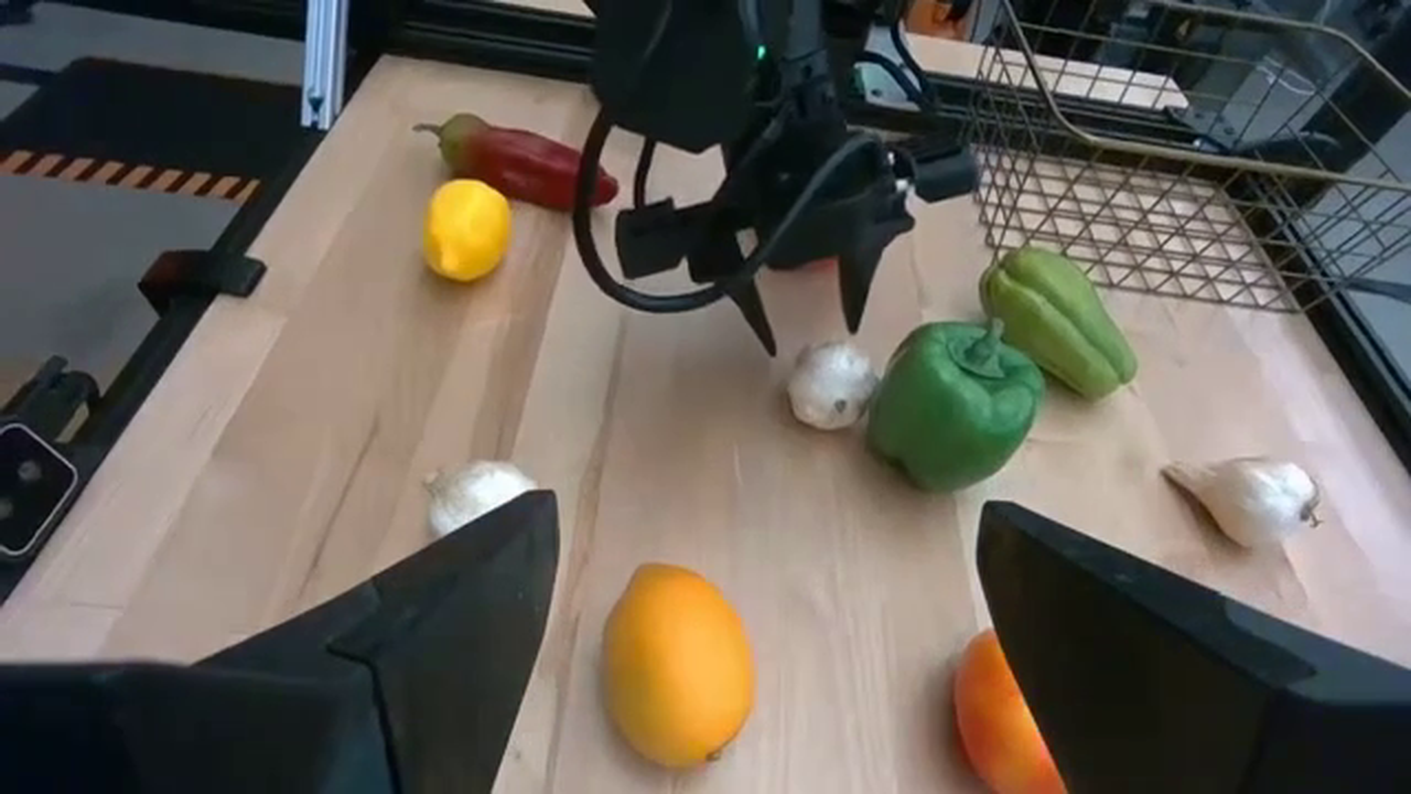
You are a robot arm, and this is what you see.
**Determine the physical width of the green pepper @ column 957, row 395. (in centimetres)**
7.2 centimetres

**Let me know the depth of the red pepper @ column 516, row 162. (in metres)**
0.466 metres

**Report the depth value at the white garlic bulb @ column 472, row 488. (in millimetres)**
303 millimetres

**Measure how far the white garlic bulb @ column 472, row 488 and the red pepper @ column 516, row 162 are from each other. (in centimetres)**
25.4 centimetres

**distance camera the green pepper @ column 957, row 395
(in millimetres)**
329 millimetres

